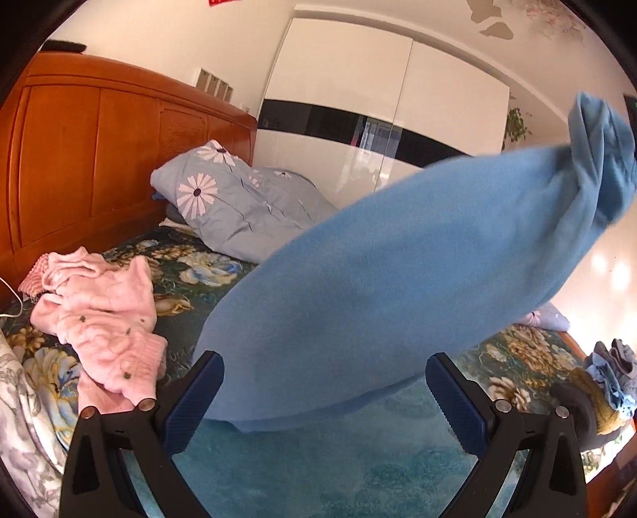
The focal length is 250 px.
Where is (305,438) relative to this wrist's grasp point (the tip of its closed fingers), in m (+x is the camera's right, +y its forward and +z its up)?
(-0.024, 0.152, -0.178)

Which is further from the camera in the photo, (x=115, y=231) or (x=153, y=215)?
(x=153, y=215)

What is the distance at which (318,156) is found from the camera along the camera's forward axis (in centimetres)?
176.5

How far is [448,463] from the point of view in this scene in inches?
10.20

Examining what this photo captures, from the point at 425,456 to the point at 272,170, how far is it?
1536mm

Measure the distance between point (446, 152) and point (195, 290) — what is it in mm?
2053

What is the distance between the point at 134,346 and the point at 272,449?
0.748 ft

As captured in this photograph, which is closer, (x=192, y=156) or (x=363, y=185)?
(x=192, y=156)

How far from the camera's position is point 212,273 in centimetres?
63.1

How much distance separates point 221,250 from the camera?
0.73 m

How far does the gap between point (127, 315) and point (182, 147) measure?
809mm

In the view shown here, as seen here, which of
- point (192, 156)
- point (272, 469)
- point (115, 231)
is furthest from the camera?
point (192, 156)

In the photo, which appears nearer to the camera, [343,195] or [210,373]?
[210,373]

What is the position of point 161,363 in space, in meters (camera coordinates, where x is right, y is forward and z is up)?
(-0.233, 0.283, -0.117)

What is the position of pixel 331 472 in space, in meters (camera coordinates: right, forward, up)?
(0.011, 0.241, -0.241)

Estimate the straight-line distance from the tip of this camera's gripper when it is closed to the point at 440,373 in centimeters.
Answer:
6.4

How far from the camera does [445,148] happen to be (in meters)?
1.64

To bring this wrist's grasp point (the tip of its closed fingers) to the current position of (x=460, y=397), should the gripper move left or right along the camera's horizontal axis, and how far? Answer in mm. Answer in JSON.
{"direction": "right", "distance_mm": 52}

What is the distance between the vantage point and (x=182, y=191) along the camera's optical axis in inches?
25.12

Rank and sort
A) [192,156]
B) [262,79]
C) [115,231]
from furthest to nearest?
[262,79] → [192,156] → [115,231]

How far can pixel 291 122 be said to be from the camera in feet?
5.48

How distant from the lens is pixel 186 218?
67.0 cm

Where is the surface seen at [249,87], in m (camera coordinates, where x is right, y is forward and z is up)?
(-0.545, 1.331, 1.429)

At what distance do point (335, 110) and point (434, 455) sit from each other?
2.09 m

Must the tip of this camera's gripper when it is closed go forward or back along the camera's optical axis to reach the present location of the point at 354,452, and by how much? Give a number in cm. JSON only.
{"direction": "forward", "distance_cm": 14.4}

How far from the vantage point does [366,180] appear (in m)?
1.82

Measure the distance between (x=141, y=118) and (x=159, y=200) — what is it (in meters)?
0.34
